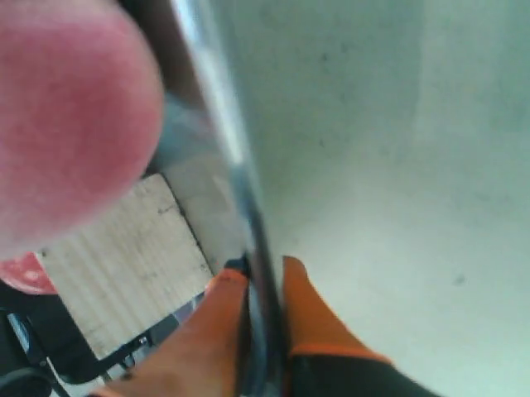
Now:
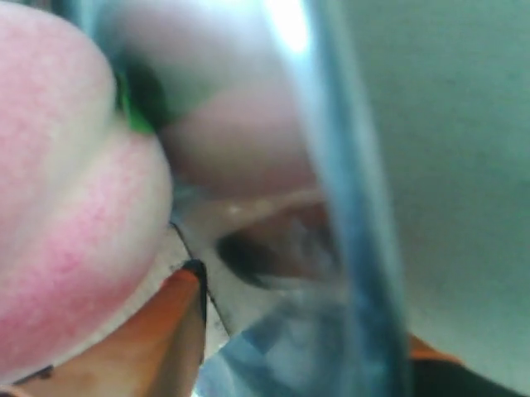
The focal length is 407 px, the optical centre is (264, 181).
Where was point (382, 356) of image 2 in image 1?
on the gripper
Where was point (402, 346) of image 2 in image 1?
on the gripper
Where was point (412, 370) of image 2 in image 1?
on the gripper
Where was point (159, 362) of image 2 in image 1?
on the gripper
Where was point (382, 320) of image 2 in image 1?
on the gripper
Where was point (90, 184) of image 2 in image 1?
out of view
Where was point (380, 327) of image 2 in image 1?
on the gripper
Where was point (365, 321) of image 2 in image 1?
on the gripper
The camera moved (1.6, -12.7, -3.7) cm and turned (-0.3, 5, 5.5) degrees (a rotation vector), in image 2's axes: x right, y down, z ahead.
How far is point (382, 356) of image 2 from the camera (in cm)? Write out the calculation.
Same point in image 1: it moves with the camera, so can't triangulate
Estimated depth ≈ 7.2 cm
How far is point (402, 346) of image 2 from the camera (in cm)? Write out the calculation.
Same point in image 1: it moves with the camera, so can't triangulate
Estimated depth ≈ 7.5 cm
